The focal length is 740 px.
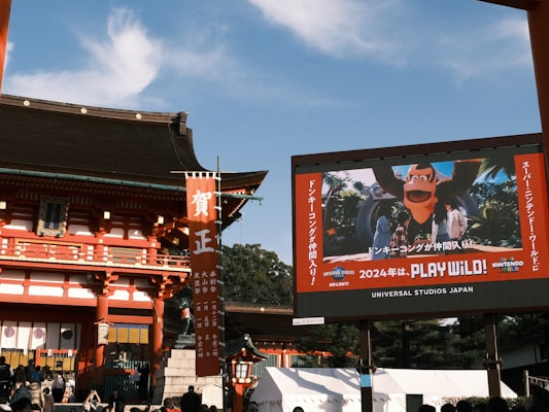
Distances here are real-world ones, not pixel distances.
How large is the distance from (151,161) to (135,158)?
2.22 ft

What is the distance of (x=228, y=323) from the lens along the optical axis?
29.4 metres

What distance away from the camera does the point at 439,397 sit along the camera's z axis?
1737 cm

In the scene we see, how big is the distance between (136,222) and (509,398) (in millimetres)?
15558

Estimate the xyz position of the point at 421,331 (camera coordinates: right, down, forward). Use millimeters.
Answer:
(6277, 5330, 31405)

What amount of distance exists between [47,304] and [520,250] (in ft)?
53.1

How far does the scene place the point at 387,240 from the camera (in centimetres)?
1708

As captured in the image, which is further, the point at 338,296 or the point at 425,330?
the point at 425,330

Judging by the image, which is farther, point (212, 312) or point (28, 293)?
point (28, 293)

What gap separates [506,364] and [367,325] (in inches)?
719

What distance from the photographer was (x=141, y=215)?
26.9m

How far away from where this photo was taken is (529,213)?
16.5 meters

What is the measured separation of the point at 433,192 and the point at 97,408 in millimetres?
8838

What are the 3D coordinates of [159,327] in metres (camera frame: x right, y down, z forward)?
(-4.05, 4.26, 26.16)

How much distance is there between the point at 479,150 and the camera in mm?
17159

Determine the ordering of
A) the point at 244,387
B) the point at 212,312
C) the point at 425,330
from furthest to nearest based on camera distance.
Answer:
the point at 425,330 > the point at 244,387 > the point at 212,312

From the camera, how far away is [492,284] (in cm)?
1623

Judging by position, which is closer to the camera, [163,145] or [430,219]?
[430,219]

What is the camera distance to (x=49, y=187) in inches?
996

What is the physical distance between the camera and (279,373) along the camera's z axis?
56.6ft

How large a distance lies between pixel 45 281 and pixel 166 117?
10.8 meters

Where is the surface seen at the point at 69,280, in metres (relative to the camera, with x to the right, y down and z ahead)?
(-7.12, 2.60, 25.93)

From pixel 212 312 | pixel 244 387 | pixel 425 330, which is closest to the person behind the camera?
pixel 212 312
